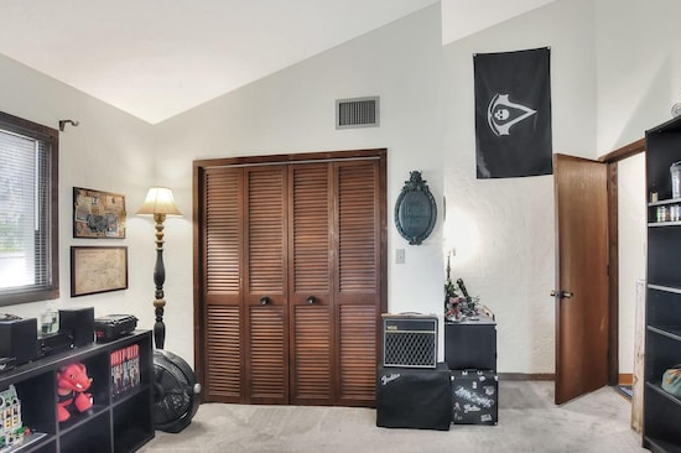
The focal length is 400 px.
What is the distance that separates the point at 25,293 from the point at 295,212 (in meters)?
1.81

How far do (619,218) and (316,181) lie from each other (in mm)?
2795

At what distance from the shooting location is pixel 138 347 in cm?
271

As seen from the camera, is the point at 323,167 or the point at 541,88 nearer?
the point at 323,167

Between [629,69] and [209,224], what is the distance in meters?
3.65

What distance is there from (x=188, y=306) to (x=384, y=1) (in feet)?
9.28

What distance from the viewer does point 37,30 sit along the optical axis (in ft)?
7.18

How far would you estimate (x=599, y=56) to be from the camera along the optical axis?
3.72 meters

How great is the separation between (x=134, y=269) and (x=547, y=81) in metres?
4.06

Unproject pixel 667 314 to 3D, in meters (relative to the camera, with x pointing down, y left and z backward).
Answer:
(0.56, -2.08, -2.54)

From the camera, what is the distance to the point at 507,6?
12.2 feet

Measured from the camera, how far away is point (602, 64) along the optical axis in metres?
3.69

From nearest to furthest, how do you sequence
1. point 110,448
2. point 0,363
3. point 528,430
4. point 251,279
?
point 0,363 < point 110,448 < point 528,430 < point 251,279

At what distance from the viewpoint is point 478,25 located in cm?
390

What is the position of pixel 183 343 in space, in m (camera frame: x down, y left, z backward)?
(0.99, 1.33, -3.41)

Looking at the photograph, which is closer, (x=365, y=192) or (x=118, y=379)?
(x=118, y=379)

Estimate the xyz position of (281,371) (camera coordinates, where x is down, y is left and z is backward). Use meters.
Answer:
(1.19, 0.48, -3.26)

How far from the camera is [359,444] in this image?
259 cm

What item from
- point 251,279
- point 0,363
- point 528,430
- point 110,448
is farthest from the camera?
point 251,279

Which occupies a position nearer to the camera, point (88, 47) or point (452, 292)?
point (88, 47)

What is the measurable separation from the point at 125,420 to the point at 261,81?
2.69 metres

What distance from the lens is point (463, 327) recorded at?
3.06 metres

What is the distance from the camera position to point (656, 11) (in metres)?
2.91
